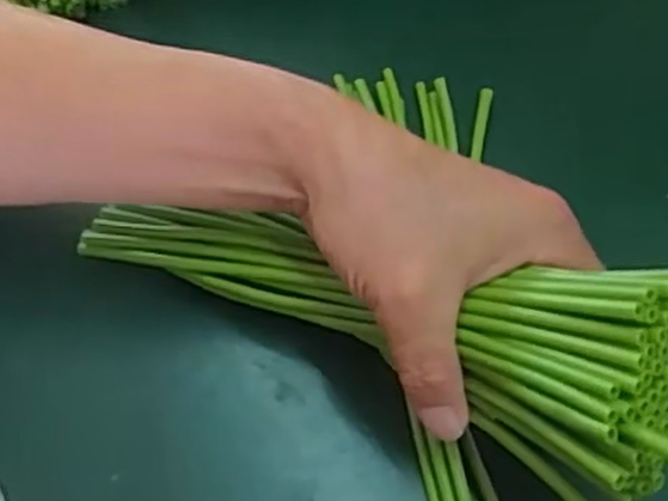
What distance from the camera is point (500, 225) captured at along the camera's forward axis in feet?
1.043

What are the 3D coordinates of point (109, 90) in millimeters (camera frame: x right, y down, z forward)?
(-83, -59, 338)

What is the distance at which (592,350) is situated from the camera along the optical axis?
282 millimetres

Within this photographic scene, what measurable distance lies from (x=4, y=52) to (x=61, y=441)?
0.515 feet

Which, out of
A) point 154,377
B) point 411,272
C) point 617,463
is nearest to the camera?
point 617,463

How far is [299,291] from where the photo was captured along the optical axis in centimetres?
37.2

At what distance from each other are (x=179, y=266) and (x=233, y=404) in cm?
6.5

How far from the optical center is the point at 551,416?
0.289m

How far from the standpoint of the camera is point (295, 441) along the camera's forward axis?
1.221 ft

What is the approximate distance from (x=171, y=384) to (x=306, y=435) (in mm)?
63

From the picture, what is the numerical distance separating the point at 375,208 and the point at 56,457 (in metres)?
0.171

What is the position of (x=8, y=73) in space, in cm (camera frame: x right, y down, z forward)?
(-12.2, -6.7, 34.4)

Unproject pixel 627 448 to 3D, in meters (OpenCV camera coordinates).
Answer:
(0.088, 0.060, 0.270)

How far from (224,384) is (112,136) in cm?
11.4

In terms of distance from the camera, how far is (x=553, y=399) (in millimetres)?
287

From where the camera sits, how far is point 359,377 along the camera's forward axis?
1.241 feet

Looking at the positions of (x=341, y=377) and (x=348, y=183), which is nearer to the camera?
(x=348, y=183)

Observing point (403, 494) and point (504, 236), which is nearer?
point (504, 236)

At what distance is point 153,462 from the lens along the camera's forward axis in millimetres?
370

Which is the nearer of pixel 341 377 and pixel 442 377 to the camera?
pixel 442 377

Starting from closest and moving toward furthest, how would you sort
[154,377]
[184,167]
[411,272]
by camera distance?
1. [411,272]
2. [184,167]
3. [154,377]

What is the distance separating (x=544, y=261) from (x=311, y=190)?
86 millimetres

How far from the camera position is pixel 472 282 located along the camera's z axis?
0.320m
